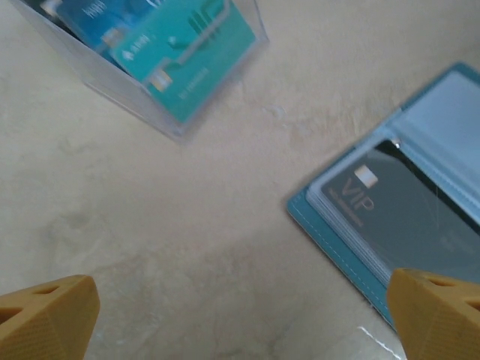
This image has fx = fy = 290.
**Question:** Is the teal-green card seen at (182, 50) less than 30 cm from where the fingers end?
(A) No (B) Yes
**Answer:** B

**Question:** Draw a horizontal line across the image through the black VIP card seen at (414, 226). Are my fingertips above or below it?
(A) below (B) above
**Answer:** A

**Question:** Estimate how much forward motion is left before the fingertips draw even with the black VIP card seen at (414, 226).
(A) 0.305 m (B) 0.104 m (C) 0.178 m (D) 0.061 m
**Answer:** D

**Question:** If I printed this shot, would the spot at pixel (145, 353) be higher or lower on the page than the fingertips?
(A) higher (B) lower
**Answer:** B

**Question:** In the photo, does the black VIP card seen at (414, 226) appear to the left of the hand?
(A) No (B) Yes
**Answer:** A

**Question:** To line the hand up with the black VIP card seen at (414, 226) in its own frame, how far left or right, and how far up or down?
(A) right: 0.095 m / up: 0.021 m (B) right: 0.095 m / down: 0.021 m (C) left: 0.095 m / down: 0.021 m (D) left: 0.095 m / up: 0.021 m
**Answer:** B

